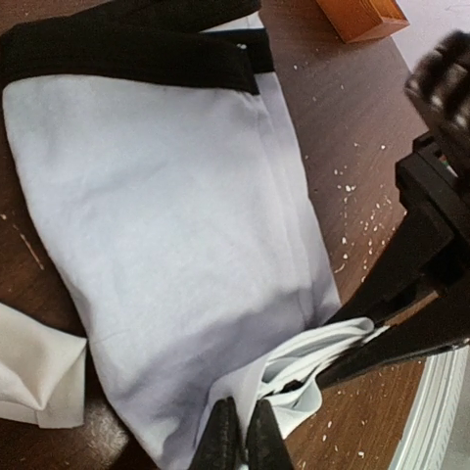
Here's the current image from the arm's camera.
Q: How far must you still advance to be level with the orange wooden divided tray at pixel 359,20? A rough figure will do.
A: ~27 centimeters.
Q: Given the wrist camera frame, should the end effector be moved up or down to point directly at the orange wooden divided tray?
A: Up.
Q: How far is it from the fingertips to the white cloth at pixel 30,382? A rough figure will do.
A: ~6 centimeters.
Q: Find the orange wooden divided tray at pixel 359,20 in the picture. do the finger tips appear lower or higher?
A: Lower.
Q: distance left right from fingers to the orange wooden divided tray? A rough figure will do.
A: 11 centimeters to the right.
